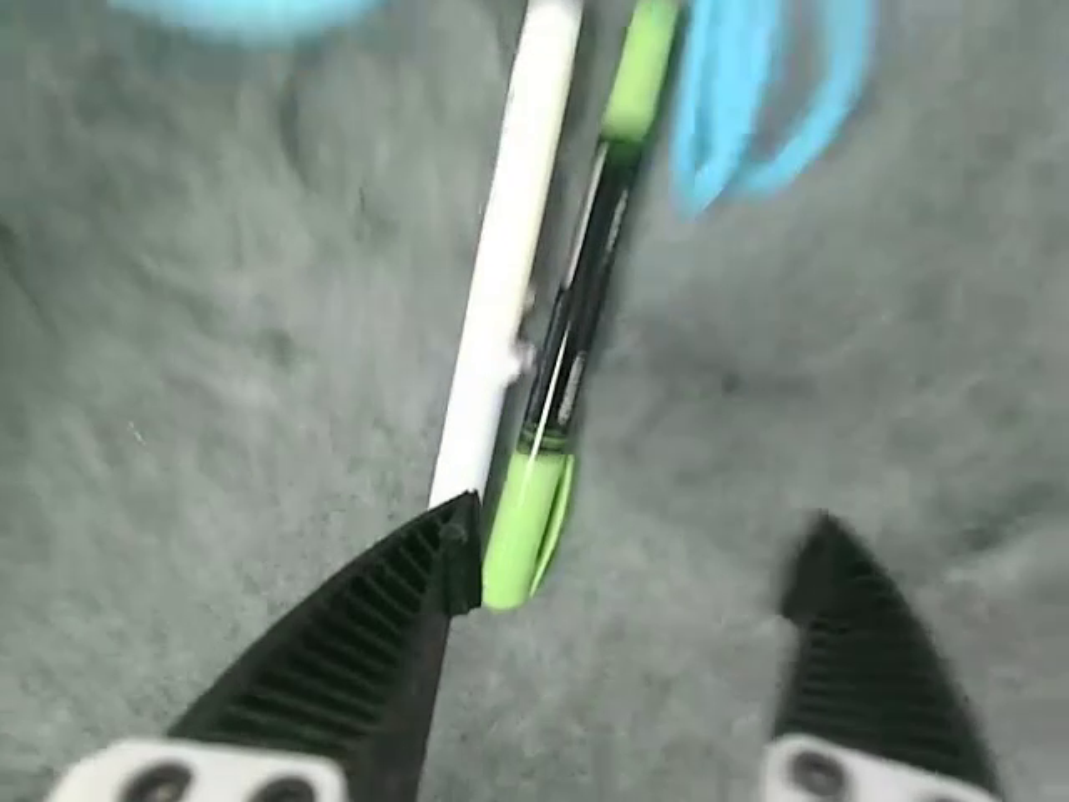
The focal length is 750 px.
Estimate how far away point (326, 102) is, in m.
0.168
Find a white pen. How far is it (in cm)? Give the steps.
Pixel: (506, 283)
Endpoints: (479, 248), (533, 259)
Span in pixels = √((533 − 479)² + (259 − 248)²) = 55 px
Actual span ≈ 1.2 cm
Depth = focal length × actual span / span in pixels = 750 × 1.2 / 55 = 16.4 cm
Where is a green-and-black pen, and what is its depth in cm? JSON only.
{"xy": [572, 376], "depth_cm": 17.7}
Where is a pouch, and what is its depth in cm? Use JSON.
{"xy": [760, 84], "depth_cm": 16.8}
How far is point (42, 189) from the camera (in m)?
0.169
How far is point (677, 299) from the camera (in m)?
0.179
